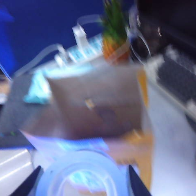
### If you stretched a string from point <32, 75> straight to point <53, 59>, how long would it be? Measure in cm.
I get 10.7 centimeters.

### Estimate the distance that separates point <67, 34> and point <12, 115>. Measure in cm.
About 34.9 centimeters apart.

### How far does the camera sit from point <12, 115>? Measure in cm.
Somewhere near 56.5 centimeters.

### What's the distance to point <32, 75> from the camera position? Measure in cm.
It's about 67.2 centimeters away.

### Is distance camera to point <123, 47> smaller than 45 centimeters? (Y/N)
N.

